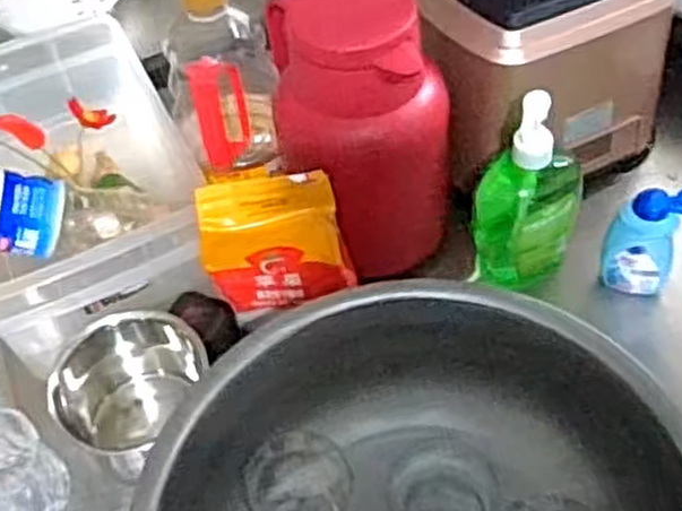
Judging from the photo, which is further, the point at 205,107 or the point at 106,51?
the point at 106,51

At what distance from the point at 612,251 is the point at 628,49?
0.19 m

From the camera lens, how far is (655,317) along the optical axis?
2.455 feet

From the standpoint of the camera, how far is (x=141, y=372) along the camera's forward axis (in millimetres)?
668

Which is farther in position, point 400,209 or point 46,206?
point 400,209

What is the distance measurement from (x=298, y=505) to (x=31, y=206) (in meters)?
0.30

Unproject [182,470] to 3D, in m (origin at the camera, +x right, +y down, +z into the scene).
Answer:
(-0.108, 0.146, 0.593)

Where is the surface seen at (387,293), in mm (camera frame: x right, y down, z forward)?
(34, 27, 626)

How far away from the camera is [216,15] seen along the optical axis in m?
0.66

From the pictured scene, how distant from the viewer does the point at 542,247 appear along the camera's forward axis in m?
0.71

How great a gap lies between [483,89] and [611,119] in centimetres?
11.5

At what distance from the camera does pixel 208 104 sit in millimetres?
687

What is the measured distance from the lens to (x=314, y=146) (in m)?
0.69

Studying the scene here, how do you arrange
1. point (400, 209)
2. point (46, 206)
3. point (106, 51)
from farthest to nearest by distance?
point (106, 51) → point (400, 209) → point (46, 206)

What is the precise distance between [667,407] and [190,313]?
364mm

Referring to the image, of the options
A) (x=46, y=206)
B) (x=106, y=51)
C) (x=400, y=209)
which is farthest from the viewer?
(x=106, y=51)

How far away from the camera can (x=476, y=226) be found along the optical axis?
0.74 meters

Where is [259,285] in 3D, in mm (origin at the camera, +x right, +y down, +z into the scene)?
(-65, 23, 684)

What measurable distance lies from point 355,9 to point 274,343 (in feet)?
0.82

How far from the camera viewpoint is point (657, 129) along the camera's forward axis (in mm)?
819

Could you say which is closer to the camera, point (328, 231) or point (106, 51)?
point (328, 231)

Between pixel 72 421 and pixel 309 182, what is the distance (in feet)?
0.80

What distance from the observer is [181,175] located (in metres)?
0.83
